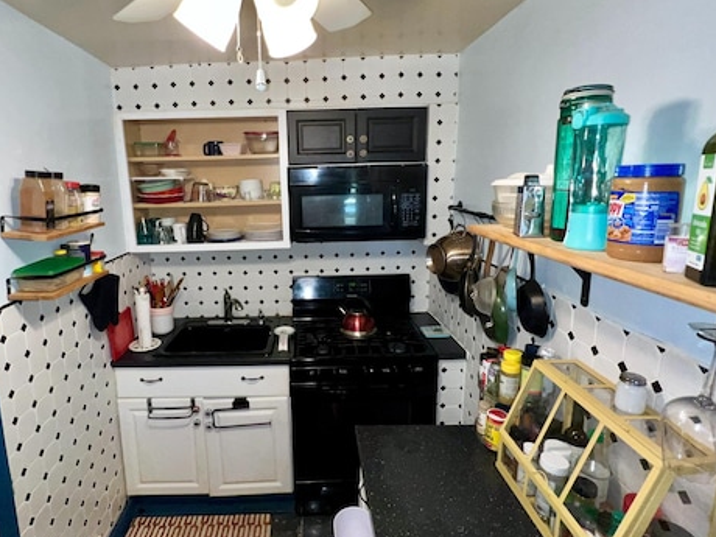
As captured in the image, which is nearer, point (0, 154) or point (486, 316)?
point (0, 154)

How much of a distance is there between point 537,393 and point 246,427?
138 cm

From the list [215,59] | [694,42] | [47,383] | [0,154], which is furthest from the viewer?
[215,59]

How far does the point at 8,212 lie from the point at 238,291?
130cm

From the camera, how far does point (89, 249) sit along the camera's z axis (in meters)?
1.43

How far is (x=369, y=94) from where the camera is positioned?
2102 millimetres

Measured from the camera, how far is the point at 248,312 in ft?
7.86

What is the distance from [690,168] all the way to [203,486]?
2297 millimetres

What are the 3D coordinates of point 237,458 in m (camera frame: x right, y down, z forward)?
(-0.64, 0.97, 2.02)

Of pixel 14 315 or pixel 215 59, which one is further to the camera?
pixel 215 59

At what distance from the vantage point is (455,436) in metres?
1.41

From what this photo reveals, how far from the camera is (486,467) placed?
128 centimetres

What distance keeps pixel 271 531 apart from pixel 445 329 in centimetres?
139

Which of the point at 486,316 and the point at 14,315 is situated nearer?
the point at 14,315

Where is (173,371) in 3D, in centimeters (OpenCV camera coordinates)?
(-94, 51, 189)

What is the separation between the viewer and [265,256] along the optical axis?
7.63 ft

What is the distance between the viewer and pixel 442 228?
2277 millimetres

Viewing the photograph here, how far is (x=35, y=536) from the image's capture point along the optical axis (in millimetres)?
1314

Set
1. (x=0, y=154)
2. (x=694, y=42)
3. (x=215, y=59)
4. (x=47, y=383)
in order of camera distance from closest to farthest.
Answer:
(x=694, y=42), (x=0, y=154), (x=47, y=383), (x=215, y=59)

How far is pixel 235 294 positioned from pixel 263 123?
104 cm

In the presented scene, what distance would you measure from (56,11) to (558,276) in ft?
6.33

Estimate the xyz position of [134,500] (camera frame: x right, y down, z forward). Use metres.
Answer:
(-1.22, 1.25, 2.05)

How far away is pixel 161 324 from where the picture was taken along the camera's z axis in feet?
6.98
